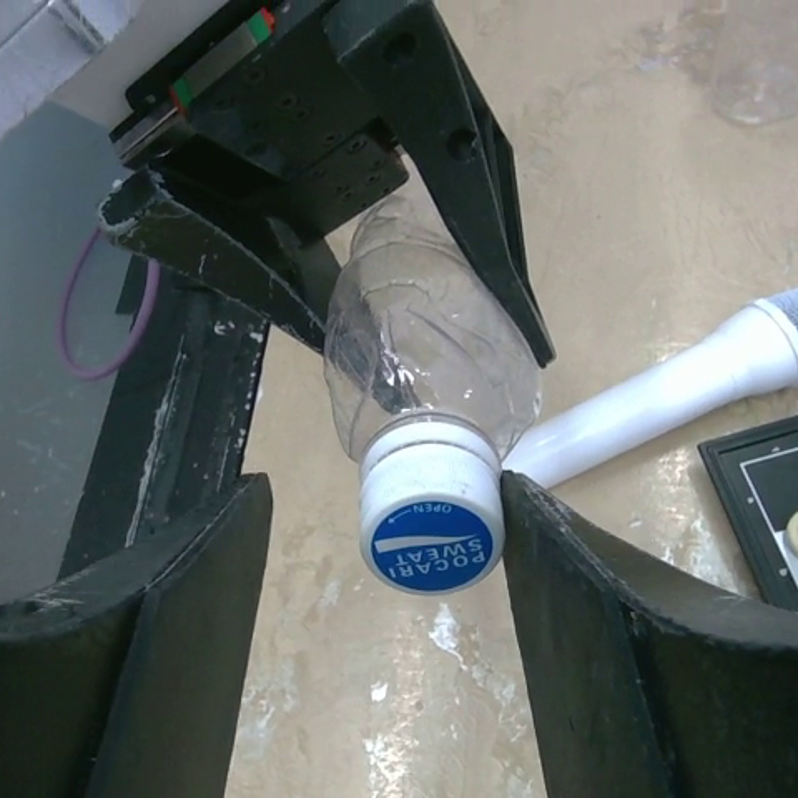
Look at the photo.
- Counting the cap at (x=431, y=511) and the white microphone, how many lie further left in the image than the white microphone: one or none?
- One
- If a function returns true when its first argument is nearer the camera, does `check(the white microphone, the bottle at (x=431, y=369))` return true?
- No
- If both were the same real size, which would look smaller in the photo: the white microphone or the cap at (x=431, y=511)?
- The white microphone
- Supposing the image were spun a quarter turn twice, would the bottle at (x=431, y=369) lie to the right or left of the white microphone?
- Right
